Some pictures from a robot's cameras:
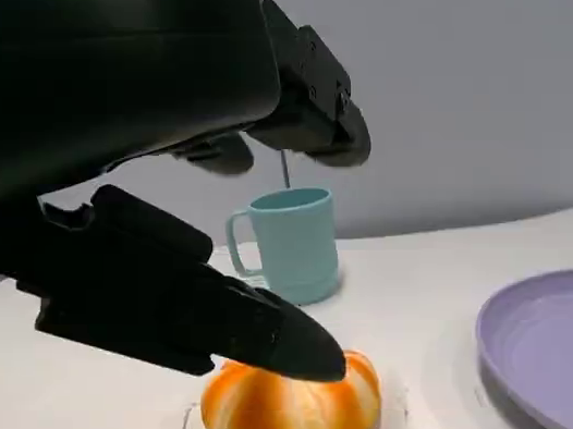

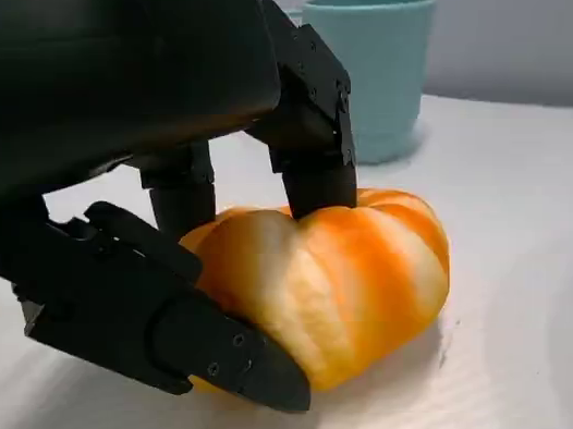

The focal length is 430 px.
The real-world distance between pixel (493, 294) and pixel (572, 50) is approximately 252mm.
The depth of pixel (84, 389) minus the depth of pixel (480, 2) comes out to -180mm.
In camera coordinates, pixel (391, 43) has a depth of 209mm.
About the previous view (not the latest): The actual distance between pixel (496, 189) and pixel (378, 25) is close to 221mm.
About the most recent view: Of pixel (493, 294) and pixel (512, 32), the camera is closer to pixel (493, 294).
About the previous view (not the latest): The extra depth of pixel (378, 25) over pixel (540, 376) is 197mm.
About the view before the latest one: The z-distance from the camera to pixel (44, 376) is 340mm.
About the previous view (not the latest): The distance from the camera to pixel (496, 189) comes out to 478mm.
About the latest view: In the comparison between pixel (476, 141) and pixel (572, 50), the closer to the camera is pixel (476, 141).
